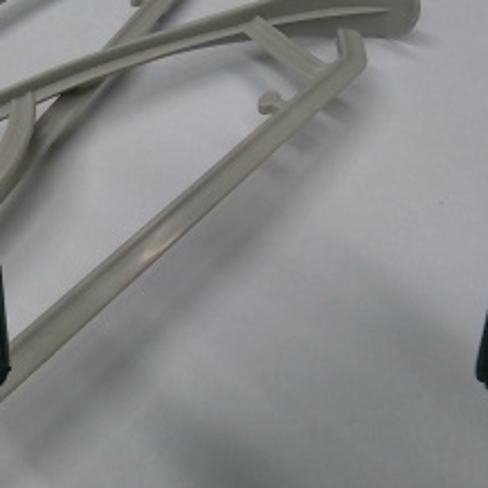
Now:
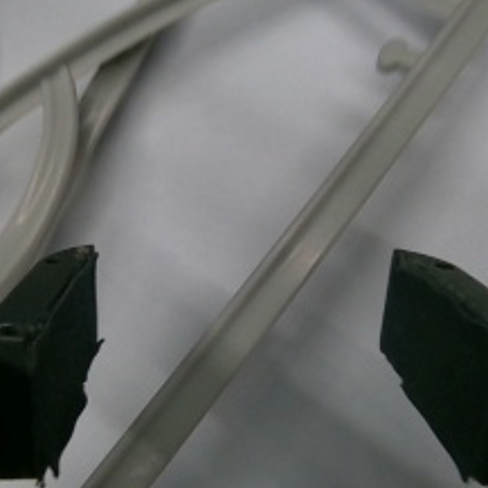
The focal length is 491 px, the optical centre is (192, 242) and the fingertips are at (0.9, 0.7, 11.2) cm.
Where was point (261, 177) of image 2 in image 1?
[171, 185]
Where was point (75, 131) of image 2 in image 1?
[28, 138]
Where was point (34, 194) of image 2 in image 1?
out of view
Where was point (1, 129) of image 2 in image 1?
out of view
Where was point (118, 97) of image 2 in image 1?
[72, 120]
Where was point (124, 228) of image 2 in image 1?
[62, 214]
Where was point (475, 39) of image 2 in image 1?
[328, 96]
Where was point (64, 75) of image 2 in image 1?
[28, 97]
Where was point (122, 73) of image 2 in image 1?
[77, 103]
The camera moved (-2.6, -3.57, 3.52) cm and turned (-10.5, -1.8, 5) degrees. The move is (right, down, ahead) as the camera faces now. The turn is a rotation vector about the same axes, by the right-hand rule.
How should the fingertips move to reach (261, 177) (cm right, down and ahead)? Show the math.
In image 1: (171, 185)
Lens distortion: small
With the camera's turn undone = (171, 185) rotated by (10.5, 1.8, -5) degrees = (177, 92)
Disparity in y = 92 - 177 = -85 px
Pixels from centre = 92 - 242 = -150 px
Depth = (focal length * move down - pixels from centre * move ahead) / disparity = (491 * (-3.57) - (-150) * 3.52) / (-85) = (-1752.87 - (-528)) / (-85) = -1224.87 / (-85) = 14.4 cm
Right of the camera = (x - centre x) * depth / focal length = (261 - 192) * 14.4 / 491 = 2.0 cm
Down from the camera = (y - centre y) * depth / focal length = (177 - 242) * 14.4 / 491 = -1.9 cm
From the fingertips = (right, down, depth) - fingertips = (2.0, -1.9, 14.4) - (0.9, 0.7, 11.2) = (1.1, -2.6, 3.2) cm
Between the fingers? no
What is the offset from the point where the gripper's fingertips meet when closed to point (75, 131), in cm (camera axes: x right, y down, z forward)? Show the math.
In image 1: (28, 138)
Lens distortion: small
With the camera's turn undone = (28, 138) rotated by (10.5, 1.8, -5) degrees = (24, 56)
Disparity in y = 56 - 131 = -75 px
Pixels from centre = 56 - 242 = -186 px
Depth = (focal length * move down - pixels from centre * move ahead) / disparity = (491 * (-3.57) - (-186) * 3.52) / (-75) = (-1752.87 - (-654.72)) / (-75) = -1098.15 / (-75) = 14.6 cm
Right of the camera = (x - centre x) * depth / focal length = (75 - 192) * 14.6 / 491 = -3.5 cm
Down from the camera = (y - centre y) * depth / focal length = (131 - 242) * 14.6 / 491 = -3.3 cm
From the fingertips = (right, down, depth) - fingertips = (-3.5, -3.3, 14.6) - (0.9, 0.7, 11.2) = (-4.4, -4.0, 3.4) cm
Between the fingers? no
